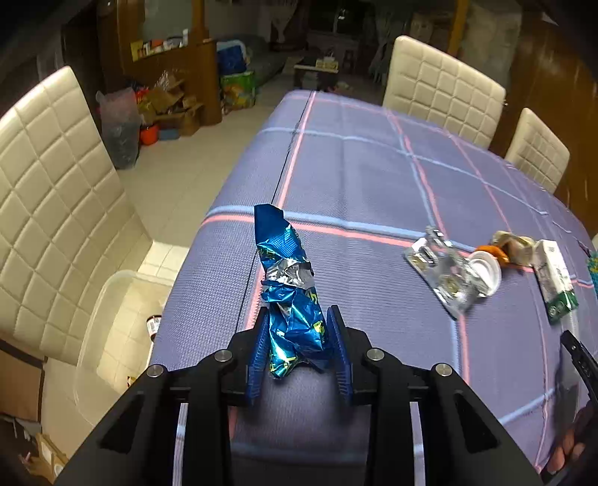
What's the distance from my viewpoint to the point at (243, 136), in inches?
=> 68.7in
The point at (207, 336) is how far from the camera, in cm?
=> 12.9cm
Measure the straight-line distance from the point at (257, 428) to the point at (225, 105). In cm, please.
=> 265.4cm
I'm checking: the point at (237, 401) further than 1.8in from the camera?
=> yep
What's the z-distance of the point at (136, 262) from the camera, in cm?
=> 47.0cm
